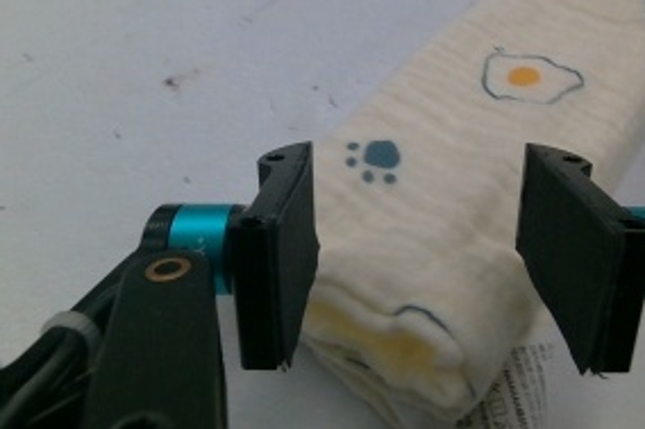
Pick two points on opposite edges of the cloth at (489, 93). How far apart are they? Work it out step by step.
Real size ~ 7.0 cm
Edges: (420, 51), (618, 171)
Apparent size = sqrt((618 - 420)**2 + (171 - 51)**2) = 232 px
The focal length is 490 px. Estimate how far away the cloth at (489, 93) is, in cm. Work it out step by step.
Depth = focal length * real size / apparent size = 490 * 7.0 / 232 = 14.8 cm
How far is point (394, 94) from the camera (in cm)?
14.7
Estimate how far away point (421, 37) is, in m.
0.20
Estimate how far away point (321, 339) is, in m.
0.10
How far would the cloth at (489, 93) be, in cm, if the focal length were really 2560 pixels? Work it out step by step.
Depth = focal length * real size / apparent size = 2560 * 7.0 / 232 = 77.2 cm
